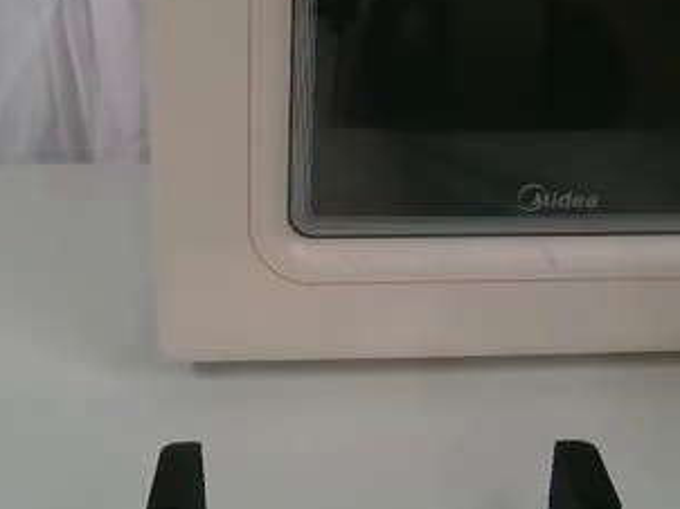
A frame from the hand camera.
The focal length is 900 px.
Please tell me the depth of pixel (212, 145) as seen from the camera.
340 mm

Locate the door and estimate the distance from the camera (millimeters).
(568, 86), 352 mm

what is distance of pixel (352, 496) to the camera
347 mm

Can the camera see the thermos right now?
No

